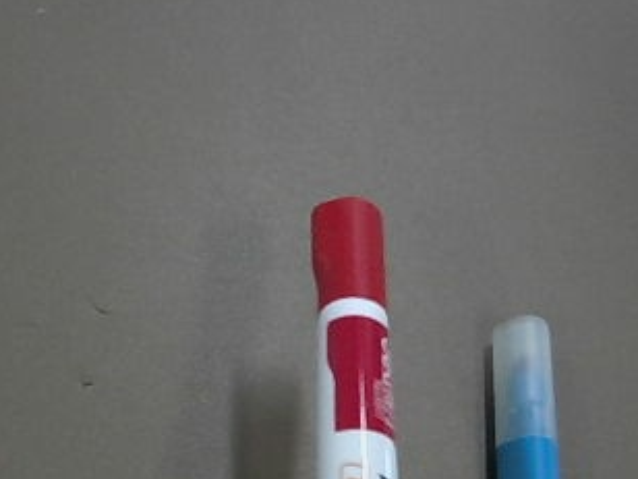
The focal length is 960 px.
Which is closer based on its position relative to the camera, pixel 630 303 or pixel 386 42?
pixel 630 303

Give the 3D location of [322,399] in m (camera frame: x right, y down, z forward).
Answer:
(0.001, 0.030, 0.178)

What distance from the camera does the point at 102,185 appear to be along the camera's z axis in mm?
267

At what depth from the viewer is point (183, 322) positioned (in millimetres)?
248

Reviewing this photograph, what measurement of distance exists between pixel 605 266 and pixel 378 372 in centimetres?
13.7

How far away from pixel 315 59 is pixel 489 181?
68mm

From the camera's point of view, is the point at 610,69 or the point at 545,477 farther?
the point at 610,69

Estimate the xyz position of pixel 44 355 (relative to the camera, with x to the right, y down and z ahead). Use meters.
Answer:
(-0.067, 0.028, 0.233)

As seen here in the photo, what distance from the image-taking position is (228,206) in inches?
10.77

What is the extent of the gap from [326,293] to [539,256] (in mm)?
117

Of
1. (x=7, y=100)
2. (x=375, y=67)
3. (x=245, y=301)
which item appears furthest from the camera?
(x=375, y=67)

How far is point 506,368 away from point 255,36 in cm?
13.6

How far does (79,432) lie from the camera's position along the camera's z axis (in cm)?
22.3

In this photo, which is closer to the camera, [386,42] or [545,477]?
[545,477]

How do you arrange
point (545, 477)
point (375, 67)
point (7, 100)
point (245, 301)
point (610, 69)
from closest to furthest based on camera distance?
point (545, 477)
point (245, 301)
point (7, 100)
point (375, 67)
point (610, 69)

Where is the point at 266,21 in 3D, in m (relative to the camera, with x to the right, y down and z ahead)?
(-0.017, -0.070, 0.321)

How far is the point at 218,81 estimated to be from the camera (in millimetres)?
301

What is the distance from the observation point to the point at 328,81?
1.021ft

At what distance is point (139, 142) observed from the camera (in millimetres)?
280

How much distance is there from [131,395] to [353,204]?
0.076 meters

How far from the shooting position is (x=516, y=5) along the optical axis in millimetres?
355

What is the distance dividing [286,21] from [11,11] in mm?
86

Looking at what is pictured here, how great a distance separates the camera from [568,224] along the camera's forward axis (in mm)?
299
